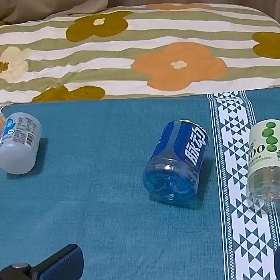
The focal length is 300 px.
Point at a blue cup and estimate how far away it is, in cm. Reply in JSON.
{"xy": [178, 163], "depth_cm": 32.7}
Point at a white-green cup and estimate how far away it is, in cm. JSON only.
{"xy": [272, 167], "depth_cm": 32.1}
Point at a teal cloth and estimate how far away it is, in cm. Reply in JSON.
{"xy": [100, 179], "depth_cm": 39.1}
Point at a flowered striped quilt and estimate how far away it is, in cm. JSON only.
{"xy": [112, 46], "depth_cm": 97.6}
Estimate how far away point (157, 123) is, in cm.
45.9
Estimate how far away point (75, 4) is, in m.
1.253
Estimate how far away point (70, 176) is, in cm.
39.5
